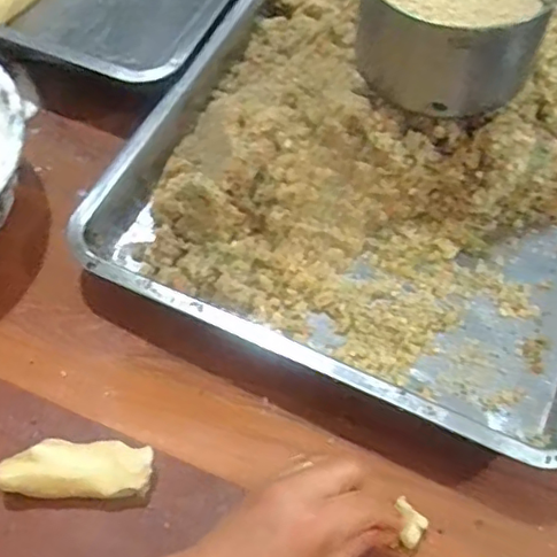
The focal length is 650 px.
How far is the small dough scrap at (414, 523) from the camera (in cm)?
43.0
